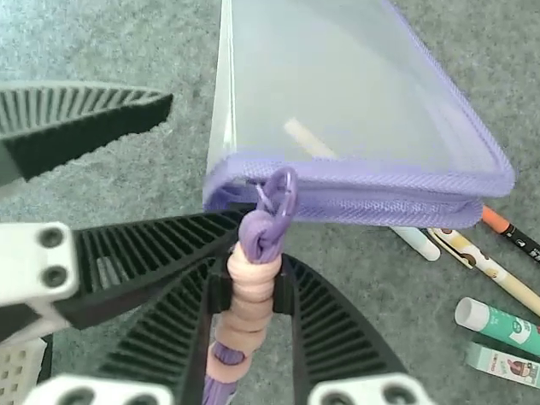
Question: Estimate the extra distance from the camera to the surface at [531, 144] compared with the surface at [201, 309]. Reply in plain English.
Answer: The surface at [531, 144] sits deeper in the scene than the surface at [201, 309], by 18.9 centimeters.

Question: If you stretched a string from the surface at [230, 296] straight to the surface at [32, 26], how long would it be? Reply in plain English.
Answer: The actual distance between the surface at [230, 296] and the surface at [32, 26] is close to 29.3 centimeters.

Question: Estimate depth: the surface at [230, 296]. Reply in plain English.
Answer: The surface at [230, 296] is at a depth of 12.3 centimeters.

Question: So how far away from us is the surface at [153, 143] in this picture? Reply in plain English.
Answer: The depth of the surface at [153, 143] is 28.6 centimeters.

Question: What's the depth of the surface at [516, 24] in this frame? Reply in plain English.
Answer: The camera is separated from the surface at [516, 24] by 29.8 centimeters.

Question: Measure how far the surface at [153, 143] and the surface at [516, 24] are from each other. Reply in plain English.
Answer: The segment joining the surface at [153, 143] and the surface at [516, 24] has a length of 29.1 centimeters.

